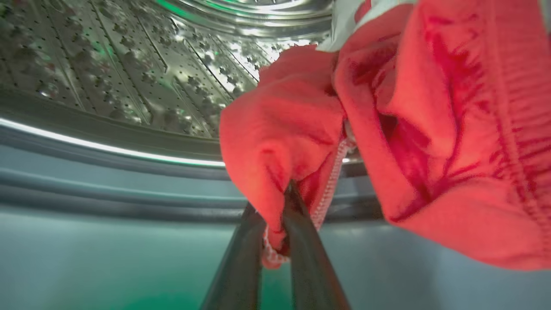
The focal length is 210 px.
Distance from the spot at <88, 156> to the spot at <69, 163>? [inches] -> ~0.4 in
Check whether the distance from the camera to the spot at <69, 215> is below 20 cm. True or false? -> True
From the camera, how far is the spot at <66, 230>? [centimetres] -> ~9.5 cm
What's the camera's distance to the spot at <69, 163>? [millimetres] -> ~108 mm
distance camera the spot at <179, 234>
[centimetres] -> ~11.5 cm
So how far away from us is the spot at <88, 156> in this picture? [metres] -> ~0.114 m
